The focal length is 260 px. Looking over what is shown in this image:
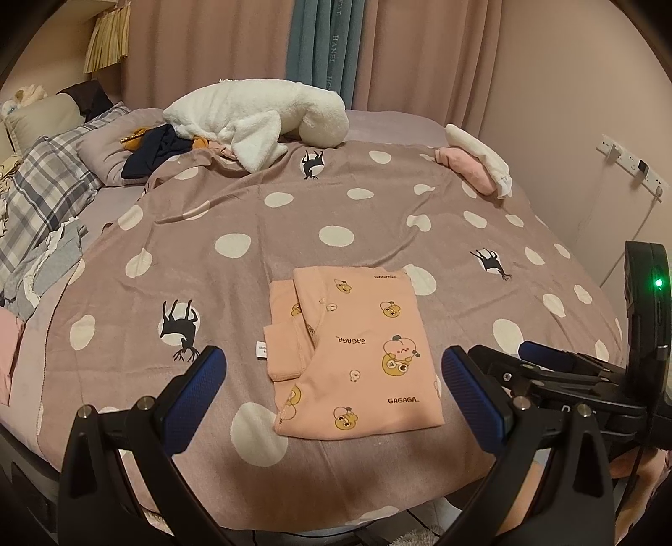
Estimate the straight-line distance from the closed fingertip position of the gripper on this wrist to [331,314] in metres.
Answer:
0.163

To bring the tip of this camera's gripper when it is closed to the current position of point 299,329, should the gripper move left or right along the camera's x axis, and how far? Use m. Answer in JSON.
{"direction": "left", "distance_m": 0.043}

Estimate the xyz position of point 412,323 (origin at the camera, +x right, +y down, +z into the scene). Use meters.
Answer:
(0.094, 0.060, 0.307)

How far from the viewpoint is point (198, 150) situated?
568 millimetres

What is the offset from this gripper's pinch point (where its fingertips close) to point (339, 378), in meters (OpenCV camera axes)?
(0.003, 0.068, 0.111)

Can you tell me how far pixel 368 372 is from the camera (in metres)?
0.255

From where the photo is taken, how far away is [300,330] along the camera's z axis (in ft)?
0.951

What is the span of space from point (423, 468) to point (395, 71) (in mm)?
1615

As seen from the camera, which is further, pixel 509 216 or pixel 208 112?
pixel 509 216

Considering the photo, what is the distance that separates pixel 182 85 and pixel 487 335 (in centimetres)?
169.6

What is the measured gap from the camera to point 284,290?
0.340m

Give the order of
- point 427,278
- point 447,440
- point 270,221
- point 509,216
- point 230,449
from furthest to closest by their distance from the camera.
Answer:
point 509,216 → point 270,221 → point 427,278 → point 447,440 → point 230,449

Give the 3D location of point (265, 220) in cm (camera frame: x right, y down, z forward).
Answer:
(-14.4, -10.8, 49.4)

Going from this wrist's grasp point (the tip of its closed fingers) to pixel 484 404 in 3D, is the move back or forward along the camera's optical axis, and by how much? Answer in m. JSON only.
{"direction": "back", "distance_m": 0.062}

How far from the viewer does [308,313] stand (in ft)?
0.961

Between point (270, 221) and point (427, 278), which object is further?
point (270, 221)

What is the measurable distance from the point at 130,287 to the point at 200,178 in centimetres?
34.4

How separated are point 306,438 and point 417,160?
770 millimetres

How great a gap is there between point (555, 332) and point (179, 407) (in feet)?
1.780

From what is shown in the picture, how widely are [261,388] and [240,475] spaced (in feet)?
0.336

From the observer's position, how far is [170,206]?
0.480 meters

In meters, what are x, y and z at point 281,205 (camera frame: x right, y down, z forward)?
(-0.122, -0.153, 0.543)

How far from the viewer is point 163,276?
13.98 inches

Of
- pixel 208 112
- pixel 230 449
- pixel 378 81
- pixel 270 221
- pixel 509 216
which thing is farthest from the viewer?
pixel 378 81

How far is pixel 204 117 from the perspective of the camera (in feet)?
1.870

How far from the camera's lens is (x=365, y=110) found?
1230 mm

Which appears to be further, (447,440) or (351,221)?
(351,221)
